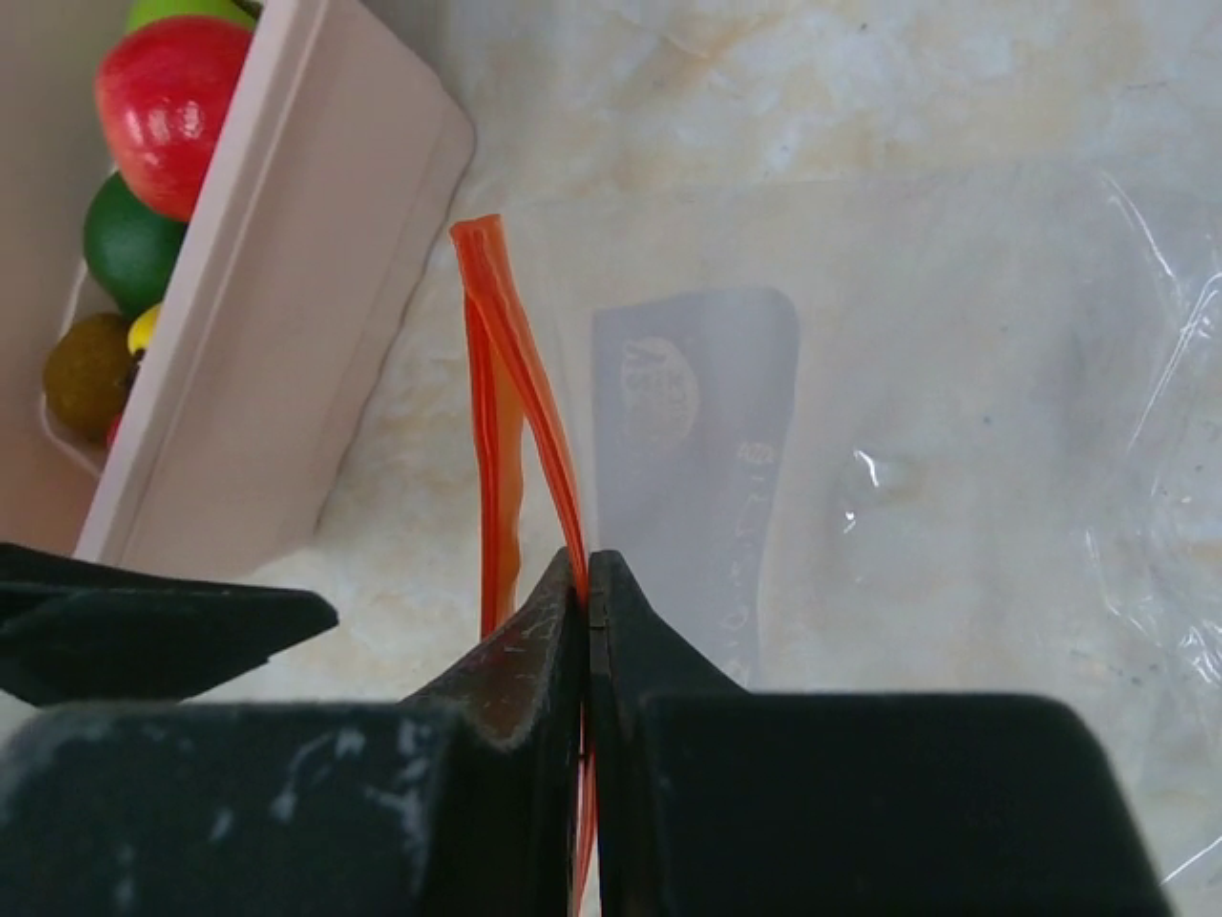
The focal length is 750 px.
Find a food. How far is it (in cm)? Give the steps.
Location: (86, 371)
Opposite edges: (61, 423), (123, 320)
Span in the image = sqrt((123 - 61)^2 + (423 - 320)^2) = 120 px
Real span ≈ 6.4 cm
Depth = focal length * real span / span in the image = 750 * 6.4 / 120 = 40.0 cm
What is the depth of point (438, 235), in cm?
37.2
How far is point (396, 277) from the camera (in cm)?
35.4
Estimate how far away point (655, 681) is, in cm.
8.5
